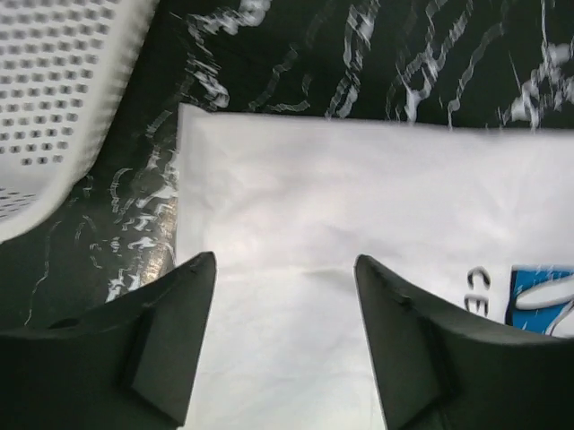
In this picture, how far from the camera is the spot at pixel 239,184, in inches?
11.7 inches
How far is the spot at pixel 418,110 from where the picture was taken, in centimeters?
29.5 centimeters
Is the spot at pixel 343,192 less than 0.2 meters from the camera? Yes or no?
No
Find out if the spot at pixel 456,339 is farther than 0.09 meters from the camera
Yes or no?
No
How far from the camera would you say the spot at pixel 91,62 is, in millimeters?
268 millimeters
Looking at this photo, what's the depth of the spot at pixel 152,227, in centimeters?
29.8 centimeters
